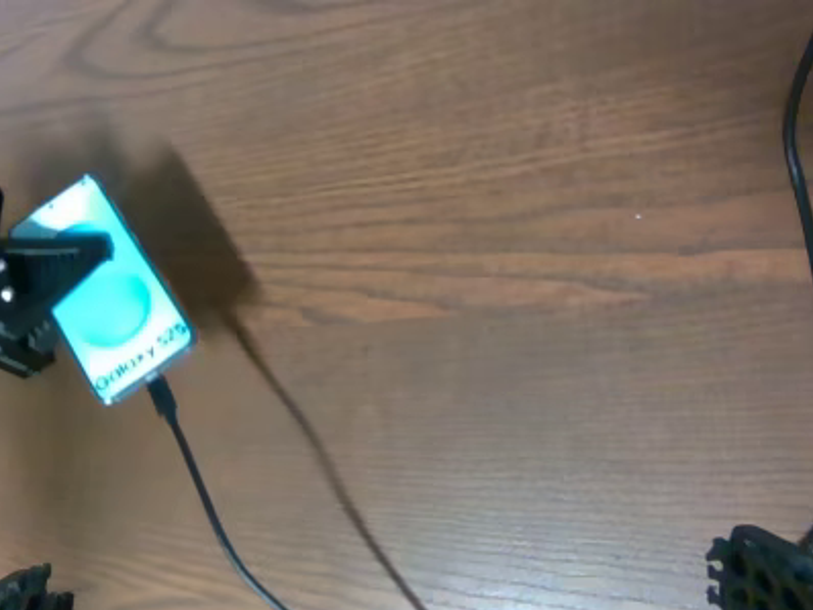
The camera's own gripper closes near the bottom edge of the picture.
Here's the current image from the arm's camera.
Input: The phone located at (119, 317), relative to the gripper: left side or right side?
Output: left
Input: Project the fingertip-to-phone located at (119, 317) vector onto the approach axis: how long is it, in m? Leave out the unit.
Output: 0.305
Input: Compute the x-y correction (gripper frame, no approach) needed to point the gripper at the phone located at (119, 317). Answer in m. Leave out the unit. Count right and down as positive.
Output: -0.149, 0.070
